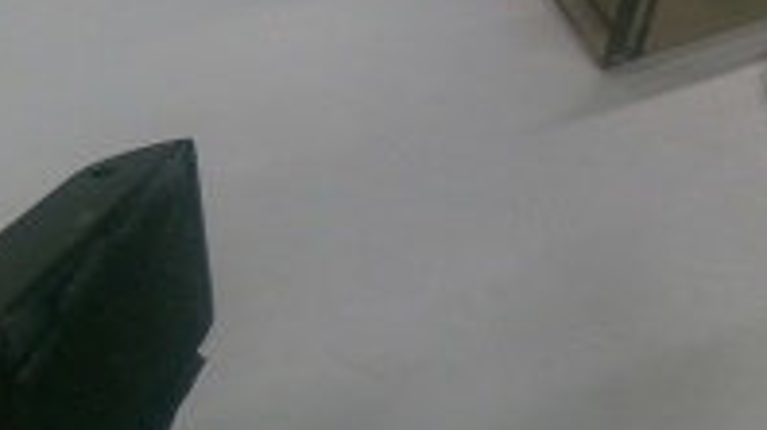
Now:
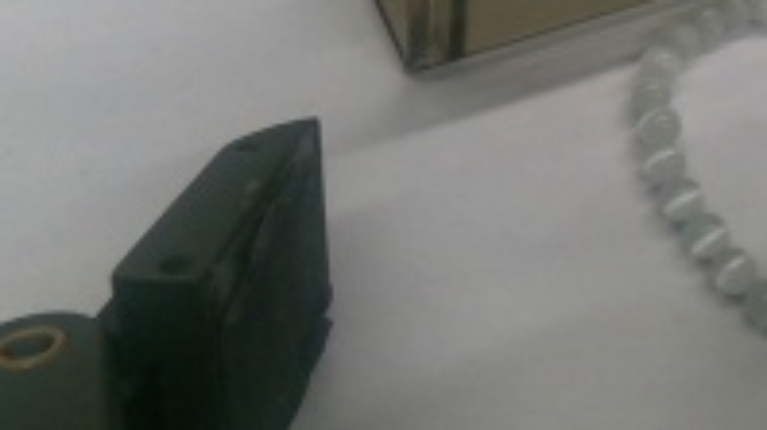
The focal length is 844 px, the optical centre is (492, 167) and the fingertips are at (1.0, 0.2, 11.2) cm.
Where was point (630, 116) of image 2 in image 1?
out of view
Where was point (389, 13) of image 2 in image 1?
[580, 26]
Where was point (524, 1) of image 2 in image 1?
[690, 12]
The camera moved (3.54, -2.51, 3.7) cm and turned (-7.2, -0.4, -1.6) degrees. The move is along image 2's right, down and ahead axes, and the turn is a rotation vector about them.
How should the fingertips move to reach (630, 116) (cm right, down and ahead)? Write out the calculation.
Match in image 1: out of view, so can't triangulate
Depth ≈ 12.3 cm
Right of the camera = (x − centre x) × depth ÷ focal length = (630 − 492) × 12.3 ÷ 844 = 2.0 cm
Down from the camera = (y − centre y) × depth ÷ focal length = (116 − 167) × 12.3 ÷ 844 = -0.7 cm
From the fingertips = (right, down, depth) − fingertips = (2.0, -0.7, 12.3) − (1.0, 0.2, 11.2) = (1.0, -0.9, 1.1) cm
Between the fingers? maybe
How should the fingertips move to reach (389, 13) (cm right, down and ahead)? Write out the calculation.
Match in image 1: (580, 26)
Lens distortion: small
Without the rotation = (580, 26) rotated by (7.2, 0.4, 1.6) degrees = (594, -83)
Shift in x = 594 − 389 = 205 px
Pixels from centre = 594 − 492 = 102 px
Depth = (focal length × move right − pixels from centre × move ahead) ÷ shift = (844 × 3.54 − 102 × 3.7) ÷ 205 = (2987.76 − 377.4) ÷ 205 = 2610.36 ÷ 205 = 12.7 cm
Right of the camera = (x − centre x) × depth ÷ focal length = (389 − 492) × 12.7 ÷ 844 = -1.5 cm
Down from the camera = (y − centre y) × depth ÷ focal length = (13 − 167) × 12.7 ÷ 844 = -2.3 cm
From the fingertips = (right, down, depth) − fingertips = (-1.5, -2.3, 12.7) − (1.0, 0.2, 11.2) = (-2.5, -2.5, 1.5) cm
Between the fingers? no
